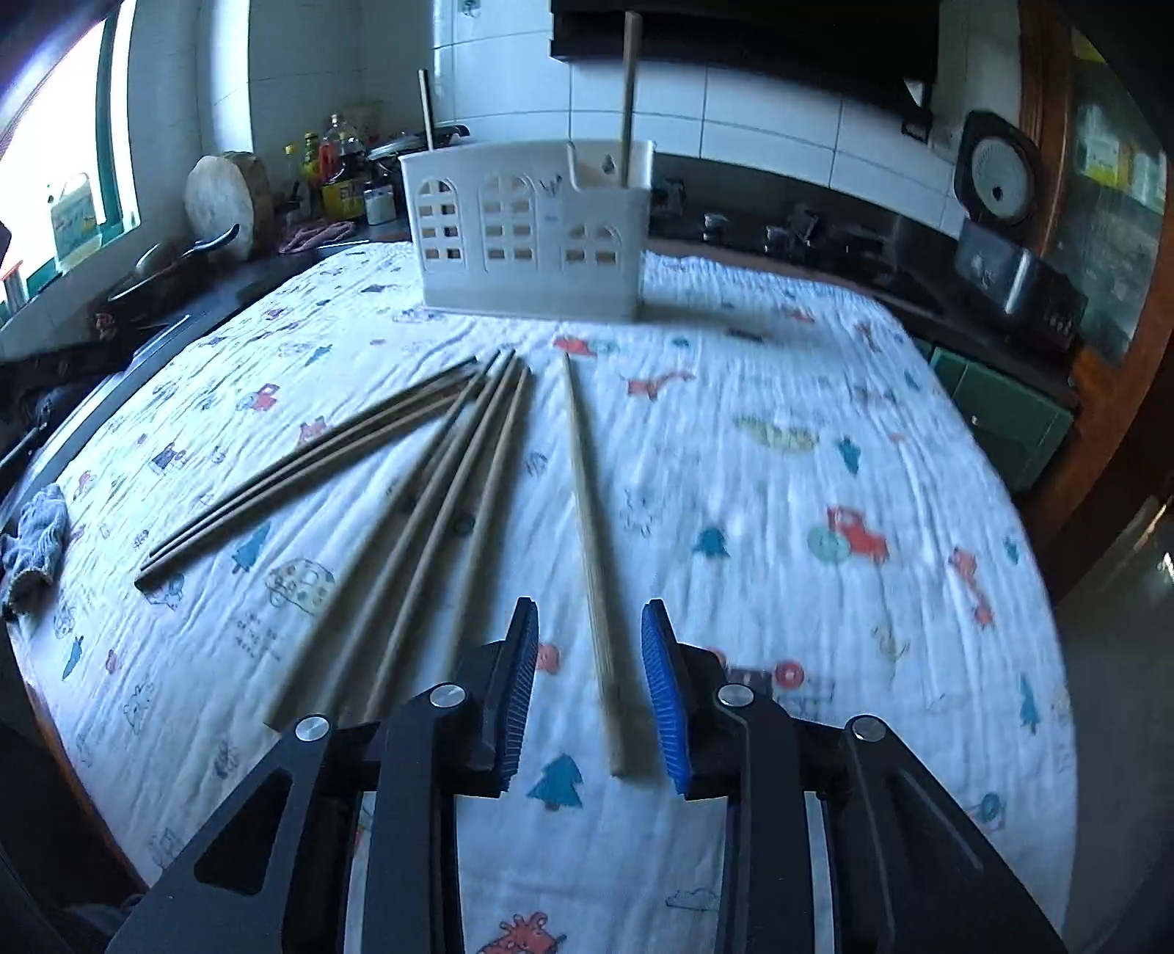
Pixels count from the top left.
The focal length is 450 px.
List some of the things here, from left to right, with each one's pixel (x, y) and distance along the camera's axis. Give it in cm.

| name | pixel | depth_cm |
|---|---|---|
| wooden chopstick | [292, 699] | 12.6 |
| wooden chopstick | [297, 457] | 21.6 |
| wooden chopstick | [336, 686] | 13.2 |
| wooden chopstick | [382, 685] | 13.3 |
| black rice cooker | [384, 159] | 78.0 |
| wooden chopstick | [488, 507] | 18.7 |
| white plastic basket | [549, 229] | 28.2 |
| gas stove | [860, 255] | 65.5 |

